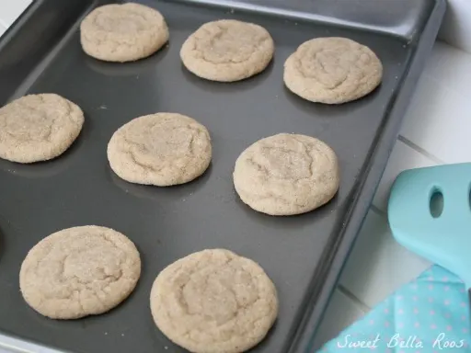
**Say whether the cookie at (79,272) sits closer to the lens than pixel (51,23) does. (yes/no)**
Yes

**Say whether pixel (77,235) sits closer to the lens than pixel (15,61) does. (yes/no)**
Yes

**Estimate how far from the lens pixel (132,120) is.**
76.3 centimeters

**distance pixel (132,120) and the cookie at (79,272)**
13.3 centimeters

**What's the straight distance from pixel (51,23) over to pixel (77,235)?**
21.1 centimeters

